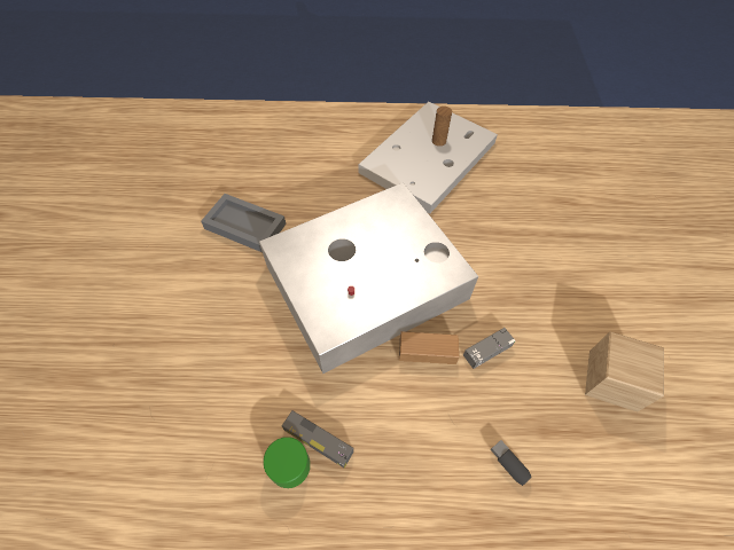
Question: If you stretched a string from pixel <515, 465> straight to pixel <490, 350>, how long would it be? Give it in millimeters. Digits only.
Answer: 117

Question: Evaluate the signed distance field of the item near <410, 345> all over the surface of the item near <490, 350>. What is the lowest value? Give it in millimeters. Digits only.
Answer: 8

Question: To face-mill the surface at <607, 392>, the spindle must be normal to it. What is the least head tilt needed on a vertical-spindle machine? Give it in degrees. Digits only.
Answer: 90

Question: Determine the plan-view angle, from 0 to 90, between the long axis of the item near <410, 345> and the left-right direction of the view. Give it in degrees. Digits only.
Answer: 4

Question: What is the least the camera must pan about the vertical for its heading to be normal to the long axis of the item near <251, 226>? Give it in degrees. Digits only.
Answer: 25

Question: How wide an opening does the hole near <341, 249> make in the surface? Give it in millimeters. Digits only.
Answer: 32

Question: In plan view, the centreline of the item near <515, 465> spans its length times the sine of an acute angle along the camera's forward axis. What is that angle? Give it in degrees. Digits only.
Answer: 52

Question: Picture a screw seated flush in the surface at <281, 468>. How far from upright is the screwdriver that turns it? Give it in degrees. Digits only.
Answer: 0

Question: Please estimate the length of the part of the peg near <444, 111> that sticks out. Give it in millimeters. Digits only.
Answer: 52

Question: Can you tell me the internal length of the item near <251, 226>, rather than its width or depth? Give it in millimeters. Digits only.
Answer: 76

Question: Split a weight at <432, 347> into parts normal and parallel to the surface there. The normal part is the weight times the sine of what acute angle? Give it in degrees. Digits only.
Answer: 90

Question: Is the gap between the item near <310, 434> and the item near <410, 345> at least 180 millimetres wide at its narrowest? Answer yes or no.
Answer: No

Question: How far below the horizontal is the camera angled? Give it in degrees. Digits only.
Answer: 57

